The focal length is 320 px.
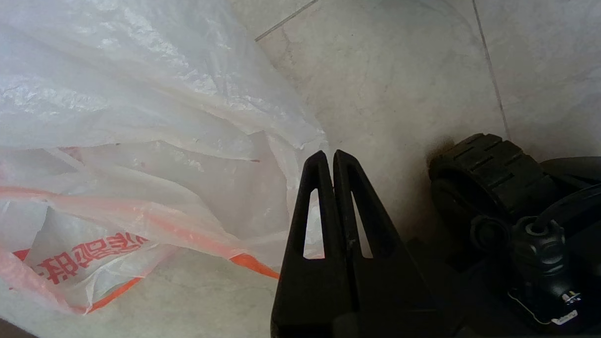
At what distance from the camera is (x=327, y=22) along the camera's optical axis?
338 mm

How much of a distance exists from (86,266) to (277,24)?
1.040ft

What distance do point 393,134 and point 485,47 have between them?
0.149 metres

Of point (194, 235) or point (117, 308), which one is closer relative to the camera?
point (194, 235)

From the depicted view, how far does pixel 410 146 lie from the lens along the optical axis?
1.295 feet

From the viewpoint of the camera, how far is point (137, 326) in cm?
39.9

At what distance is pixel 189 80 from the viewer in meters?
0.159

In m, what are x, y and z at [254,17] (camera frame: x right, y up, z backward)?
(-0.045, 0.150, -0.320)

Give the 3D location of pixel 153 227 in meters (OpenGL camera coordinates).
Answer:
(-0.093, -0.037, -0.201)

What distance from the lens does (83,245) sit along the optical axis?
317 mm

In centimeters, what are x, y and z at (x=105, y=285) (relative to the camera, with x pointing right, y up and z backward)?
(-21.4, -12.8, -34.6)

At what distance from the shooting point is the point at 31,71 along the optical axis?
151 millimetres

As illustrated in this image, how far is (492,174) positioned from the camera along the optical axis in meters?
0.290

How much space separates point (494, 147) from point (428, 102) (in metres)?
0.100

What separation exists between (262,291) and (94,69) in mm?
348

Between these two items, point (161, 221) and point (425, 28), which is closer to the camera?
point (161, 221)

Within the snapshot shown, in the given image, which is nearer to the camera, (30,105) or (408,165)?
(30,105)

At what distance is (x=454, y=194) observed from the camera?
329mm

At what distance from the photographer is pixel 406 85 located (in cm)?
37.2

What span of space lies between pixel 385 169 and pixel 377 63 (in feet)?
0.412

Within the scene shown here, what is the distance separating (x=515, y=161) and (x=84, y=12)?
13.05 inches
